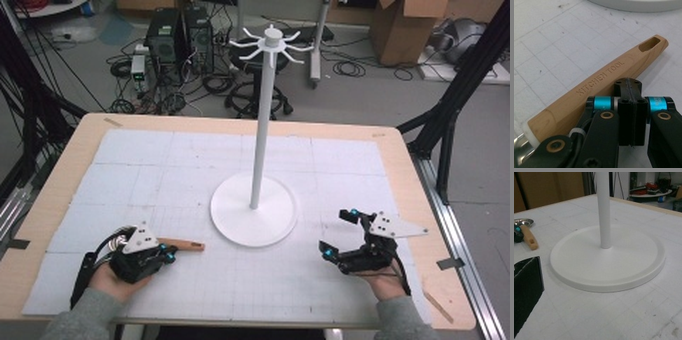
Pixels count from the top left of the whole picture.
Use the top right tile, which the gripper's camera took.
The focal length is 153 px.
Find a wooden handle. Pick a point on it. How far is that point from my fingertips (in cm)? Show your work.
Where the fingertips would meet: at (625, 94), depth ≈ 11.4 cm
Wooden handle: at (603, 80), depth ≈ 9.2 cm
Forward = object depth − fingertip depth = 9.2 − 11.4 = -2.2 cm
Right of the fingertips ≈ -1.5 cm
Down from the fingertips ≈ -1.0 cm
Total distance = √(forward² + right² + down²) = √((-2.2)² + (-1.5)² + (-1.0)²) = 2.8 cm
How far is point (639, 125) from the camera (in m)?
0.07
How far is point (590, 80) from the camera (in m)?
0.09
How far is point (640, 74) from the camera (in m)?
0.12
